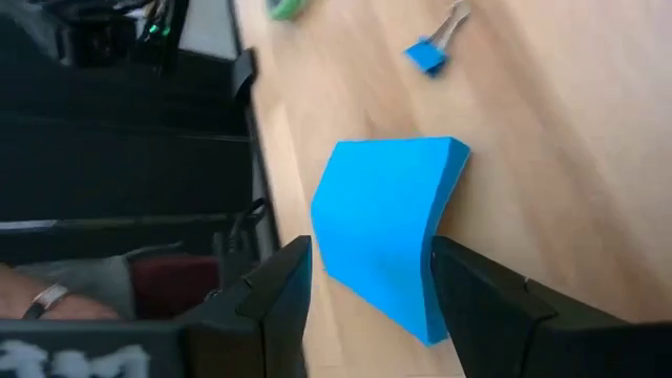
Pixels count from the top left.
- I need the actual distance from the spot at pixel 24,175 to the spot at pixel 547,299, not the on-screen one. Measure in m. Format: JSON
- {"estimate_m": 2.0}
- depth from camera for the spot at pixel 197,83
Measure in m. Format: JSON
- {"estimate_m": 1.8}
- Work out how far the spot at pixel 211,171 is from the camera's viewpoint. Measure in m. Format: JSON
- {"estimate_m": 1.9}
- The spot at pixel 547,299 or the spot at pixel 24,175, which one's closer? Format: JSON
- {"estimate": "spot at pixel 547,299"}
